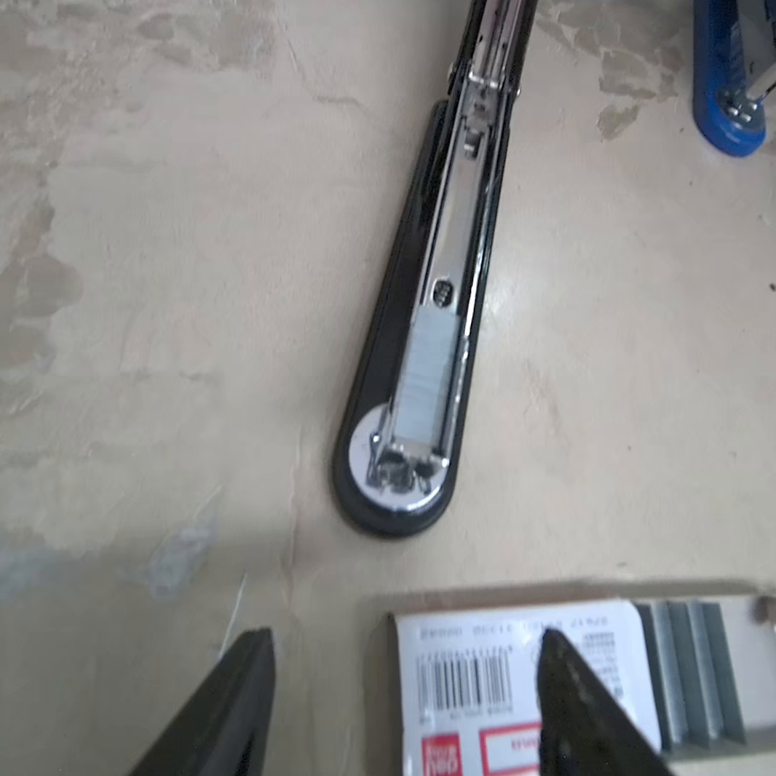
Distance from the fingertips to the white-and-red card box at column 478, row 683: 4 centimeters.
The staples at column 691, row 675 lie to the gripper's right.
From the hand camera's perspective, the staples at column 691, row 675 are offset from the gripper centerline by 5 centimeters down.
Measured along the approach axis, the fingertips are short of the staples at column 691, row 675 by 3 centimeters.
